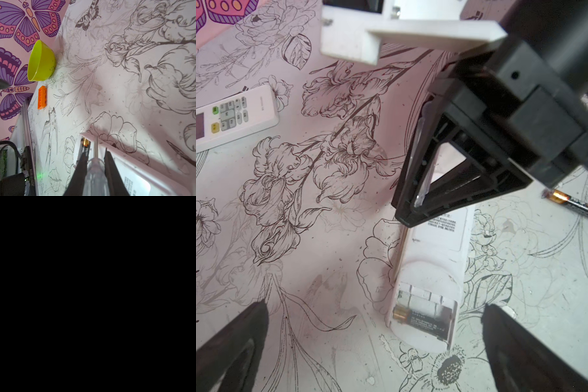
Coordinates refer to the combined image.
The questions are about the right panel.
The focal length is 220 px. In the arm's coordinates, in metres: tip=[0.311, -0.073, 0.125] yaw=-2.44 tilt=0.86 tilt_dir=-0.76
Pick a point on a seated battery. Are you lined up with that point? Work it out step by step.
Seated battery: pixel (417, 317)
Spot straight below the gripper: (387, 302)
Offset right in the image ≈ 0.026 m
Offset up in the image ≈ -0.010 m
Image right, in the arm's axes = (cos(yaw), sin(yaw)) = (cos(-2.44), sin(-2.44)) = (-0.764, -0.645)
Image up, in the arm's axes = (-sin(yaw), cos(yaw)) = (0.645, -0.764)
Move = offset right * image right + offset up * image up = 0.026 * (-0.764, -0.645) + (-0.010) * (0.645, -0.764) = (-0.026, -0.009) m
Target = tip + move = (0.311, -0.073) + (-0.026, -0.009) = (0.285, -0.082) m
Distance to move = sqrt((-0.026)^2 + (-0.009)^2) = 0.028 m
Lined up (within 0.02 m)? 0.028 >= 0.02, so no
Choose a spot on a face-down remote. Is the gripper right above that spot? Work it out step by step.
Face-down remote: pixel (431, 271)
Spot straight below the gripper: (387, 302)
Offset right in the image ≈ 0.040 m
Offset up in the image ≈ 0.023 m
Image right, in the arm's axes = (cos(yaw), sin(yaw)) = (cos(-2.44), sin(-2.44)) = (-0.764, -0.645)
Image up, in the arm's axes = (-sin(yaw), cos(yaw)) = (0.645, -0.764)
Move = offset right * image right + offset up * image up = 0.040 * (-0.764, -0.645) + 0.023 * (0.645, -0.764) = (-0.016, -0.043) m
Target = tip + move = (0.311, -0.073) + (-0.016, -0.043) = (0.295, -0.116) m
Distance to move = sqrt((-0.016)^2 + (-0.043)^2) = 0.046 m
Lined up (within 0.02 m)? 0.046 >= 0.02, so no
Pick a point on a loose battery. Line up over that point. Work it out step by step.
Loose battery: pixel (573, 204)
Spot straight below the gripper: (387, 302)
Offset right in the image ≈ 0.177 m
Offset up in the image ≈ 0.076 m
Image right, in the arm's axes = (cos(yaw), sin(yaw)) = (cos(-2.44), sin(-2.44)) = (-0.764, -0.645)
Image up, in the arm's axes = (-sin(yaw), cos(yaw)) = (0.645, -0.764)
Move = offset right * image right + offset up * image up = 0.177 * (-0.764, -0.645) + 0.076 * (0.645, -0.764) = (-0.086, -0.172) m
Target = tip + move = (0.311, -0.073) + (-0.086, -0.172) = (0.225, -0.245) m
Distance to move = sqrt((-0.086)^2 + (-0.172)^2) = 0.192 m
Lined up already (within 0.02 m)? 0.192 >= 0.02, so no
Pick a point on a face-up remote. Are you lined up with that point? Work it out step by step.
Face-up remote: pixel (225, 119)
Spot straight below the gripper: (387, 302)
Offset right in the image ≈ -0.189 m
Offset up in the image ≈ 0.194 m
Image right, in the arm's axes = (cos(yaw), sin(yaw)) = (cos(-2.44), sin(-2.44)) = (-0.764, -0.645)
Image up, in the arm's axes = (-sin(yaw), cos(yaw)) = (0.645, -0.764)
Move = offset right * image right + offset up * image up = -0.189 * (-0.764, -0.645) + 0.194 * (0.645, -0.764) = (0.270, -0.026) m
Target = tip + move = (0.311, -0.073) + (0.270, -0.026) = (0.581, -0.099) m
Distance to move = sqrt(0.270^2 + (-0.026)^2) = 0.271 m
Lined up (within 0.02 m)? 0.271 >= 0.02, so no
